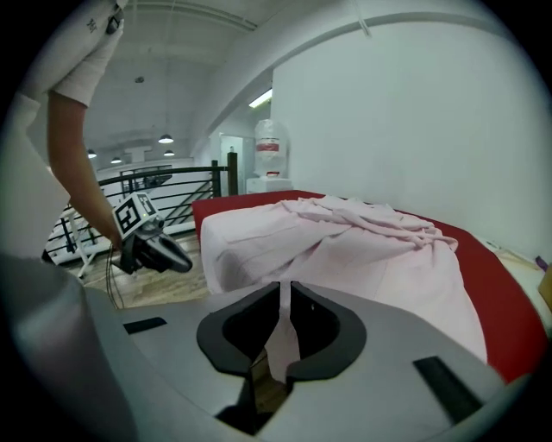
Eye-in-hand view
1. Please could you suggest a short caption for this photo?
Gripper facing a rumpled pink cloth
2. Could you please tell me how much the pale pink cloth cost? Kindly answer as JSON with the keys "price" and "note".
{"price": null, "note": "The photo doesn't show what the cloth cost, so I can't tell."}
3. Which is closer to where the photo was taken from, the spot at (180, 175) or the point at pixel (261, 99)?
the spot at (180, 175)
4. Compute the depth of the spot at (251, 188) in camera coordinates. Measure in feet.
about 3.4 feet
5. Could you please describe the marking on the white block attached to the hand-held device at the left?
A black-and-white square marker pattern
